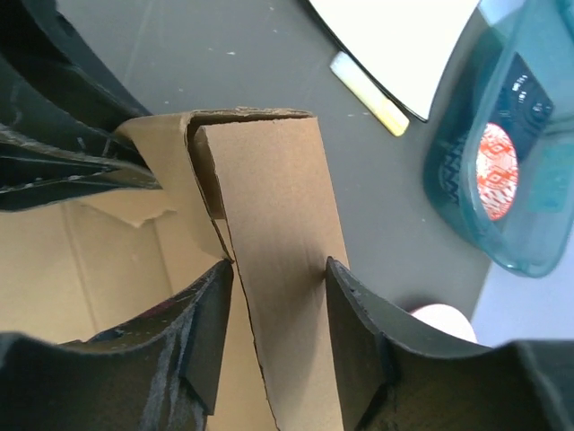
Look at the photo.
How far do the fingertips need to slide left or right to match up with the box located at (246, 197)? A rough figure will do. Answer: Left by 0.01 metres
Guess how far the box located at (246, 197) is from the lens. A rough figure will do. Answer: About 0.13 metres
